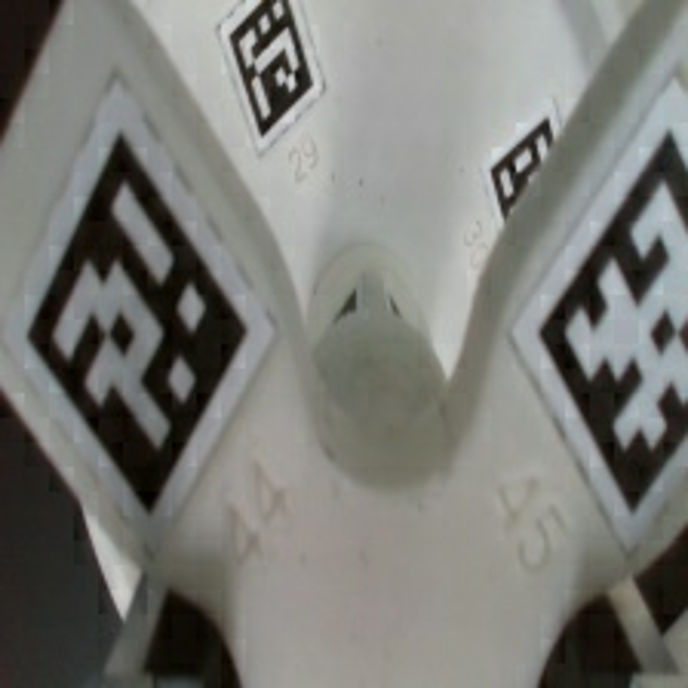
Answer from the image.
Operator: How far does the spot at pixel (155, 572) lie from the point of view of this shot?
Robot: ~5.3 centimeters
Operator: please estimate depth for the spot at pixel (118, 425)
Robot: ~4.9 centimeters
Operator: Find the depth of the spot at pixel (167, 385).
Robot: ~4.9 centimeters
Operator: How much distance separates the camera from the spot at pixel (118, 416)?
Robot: ~4.9 centimeters
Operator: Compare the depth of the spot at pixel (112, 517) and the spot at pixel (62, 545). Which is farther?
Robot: the spot at pixel (62, 545)
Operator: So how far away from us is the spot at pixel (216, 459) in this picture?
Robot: ~5.1 centimeters
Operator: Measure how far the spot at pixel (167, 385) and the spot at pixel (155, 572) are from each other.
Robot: ~1.3 centimeters
